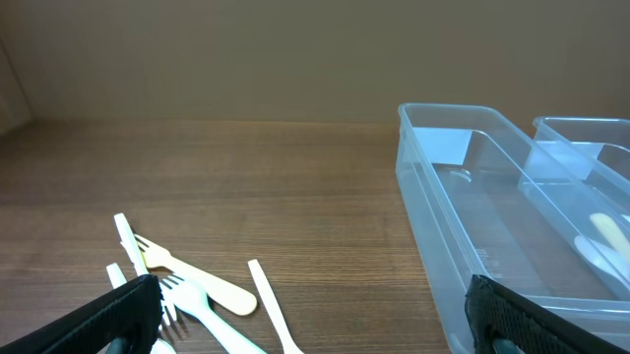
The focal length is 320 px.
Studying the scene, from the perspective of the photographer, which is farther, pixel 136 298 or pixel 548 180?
pixel 548 180

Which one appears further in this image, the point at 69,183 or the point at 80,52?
the point at 80,52

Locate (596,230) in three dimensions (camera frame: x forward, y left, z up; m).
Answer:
(0.299, -0.265, -0.050)

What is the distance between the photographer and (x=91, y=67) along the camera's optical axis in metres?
0.564

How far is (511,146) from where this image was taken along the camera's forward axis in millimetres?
386

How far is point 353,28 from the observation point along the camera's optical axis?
20.86 inches

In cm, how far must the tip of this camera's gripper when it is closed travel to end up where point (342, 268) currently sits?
23.0

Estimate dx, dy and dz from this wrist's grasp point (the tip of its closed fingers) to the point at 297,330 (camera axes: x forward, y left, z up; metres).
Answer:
(0.165, 0.014, -0.092)

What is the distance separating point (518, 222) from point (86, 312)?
1.400ft

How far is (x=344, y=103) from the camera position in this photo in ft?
1.971

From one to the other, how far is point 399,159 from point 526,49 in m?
0.342

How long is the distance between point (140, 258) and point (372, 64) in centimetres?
46.4

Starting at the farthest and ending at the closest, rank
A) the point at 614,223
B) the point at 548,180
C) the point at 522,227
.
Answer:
the point at 522,227
the point at 548,180
the point at 614,223

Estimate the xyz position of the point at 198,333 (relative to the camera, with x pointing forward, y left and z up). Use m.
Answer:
(0.256, 0.095, -0.126)

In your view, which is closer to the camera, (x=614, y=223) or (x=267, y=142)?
(x=614, y=223)

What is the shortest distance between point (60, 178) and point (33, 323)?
0.247m

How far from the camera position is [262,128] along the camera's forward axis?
1.935ft

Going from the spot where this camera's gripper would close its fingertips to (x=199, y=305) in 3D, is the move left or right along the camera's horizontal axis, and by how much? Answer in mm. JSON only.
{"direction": "left", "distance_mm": 95}

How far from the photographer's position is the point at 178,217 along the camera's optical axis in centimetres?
37.5

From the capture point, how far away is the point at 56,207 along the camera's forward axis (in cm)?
38.6

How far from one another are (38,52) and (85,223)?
0.394 m

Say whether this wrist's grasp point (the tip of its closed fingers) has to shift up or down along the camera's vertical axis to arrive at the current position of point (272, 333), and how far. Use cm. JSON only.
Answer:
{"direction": "down", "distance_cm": 9.3}

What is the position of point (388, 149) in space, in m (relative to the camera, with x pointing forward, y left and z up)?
(0.529, -0.120, 0.046)

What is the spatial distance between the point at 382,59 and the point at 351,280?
0.405 meters

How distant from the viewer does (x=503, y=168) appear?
1.344ft

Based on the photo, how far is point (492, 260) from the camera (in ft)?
1.079

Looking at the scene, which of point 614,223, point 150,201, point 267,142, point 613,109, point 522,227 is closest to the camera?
point 614,223
